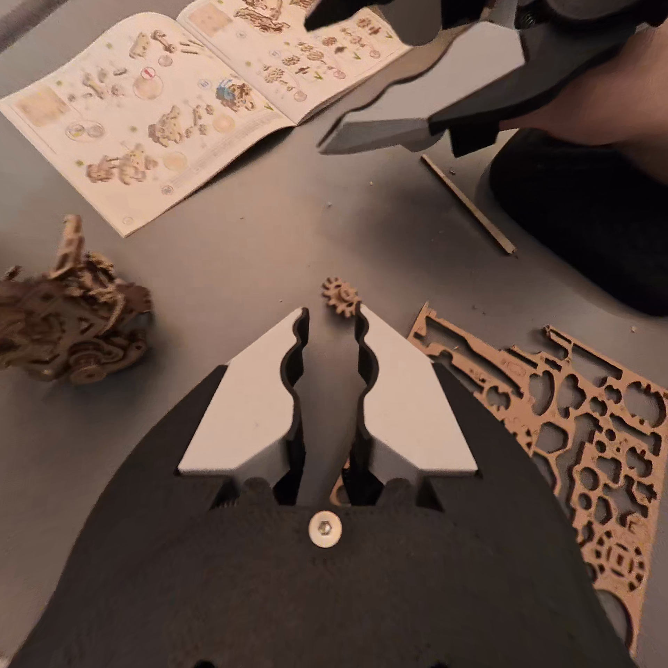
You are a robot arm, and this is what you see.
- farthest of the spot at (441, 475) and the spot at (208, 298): The spot at (208, 298)
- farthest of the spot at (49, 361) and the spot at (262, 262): The spot at (262, 262)
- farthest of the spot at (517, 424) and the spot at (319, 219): The spot at (319, 219)
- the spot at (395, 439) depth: 70 millimeters
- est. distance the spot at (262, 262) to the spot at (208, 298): 42 millimeters
